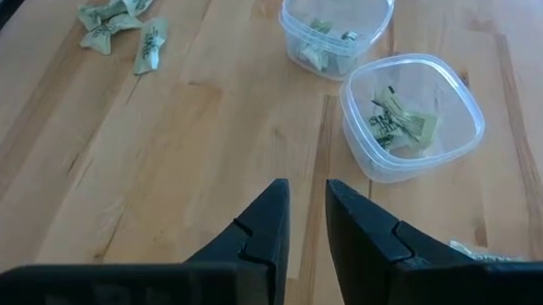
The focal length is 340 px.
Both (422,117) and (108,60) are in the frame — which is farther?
(108,60)

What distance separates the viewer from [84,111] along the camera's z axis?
0.28 m

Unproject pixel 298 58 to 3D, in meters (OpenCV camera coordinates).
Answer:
(0.024, -0.085, 0.303)

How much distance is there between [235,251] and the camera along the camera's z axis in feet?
0.20

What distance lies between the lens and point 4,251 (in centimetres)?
23.5

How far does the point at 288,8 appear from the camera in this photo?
0.892ft

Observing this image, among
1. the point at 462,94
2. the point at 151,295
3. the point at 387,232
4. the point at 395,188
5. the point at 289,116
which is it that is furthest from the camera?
the point at 289,116

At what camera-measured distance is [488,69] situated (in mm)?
310

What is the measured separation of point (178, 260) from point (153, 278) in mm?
213

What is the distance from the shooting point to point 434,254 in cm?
6.2

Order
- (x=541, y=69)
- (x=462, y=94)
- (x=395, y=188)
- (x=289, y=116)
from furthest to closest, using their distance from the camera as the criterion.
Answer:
(x=541, y=69), (x=289, y=116), (x=395, y=188), (x=462, y=94)

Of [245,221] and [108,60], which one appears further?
[108,60]

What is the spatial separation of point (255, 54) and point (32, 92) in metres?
0.20

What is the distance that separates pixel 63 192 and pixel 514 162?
1.155ft

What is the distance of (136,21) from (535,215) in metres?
0.38

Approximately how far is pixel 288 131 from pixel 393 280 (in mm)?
221

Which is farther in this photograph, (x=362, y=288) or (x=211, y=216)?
(x=211, y=216)

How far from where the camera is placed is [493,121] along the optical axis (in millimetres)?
284

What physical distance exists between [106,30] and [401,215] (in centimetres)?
30.8

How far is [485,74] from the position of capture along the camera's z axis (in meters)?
0.31

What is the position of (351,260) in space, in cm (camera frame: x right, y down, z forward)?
(2.0, 2.6, 8.3)

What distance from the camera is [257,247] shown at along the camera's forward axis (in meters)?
0.06

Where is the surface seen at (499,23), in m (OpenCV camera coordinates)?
(0.238, -0.135, 0.338)
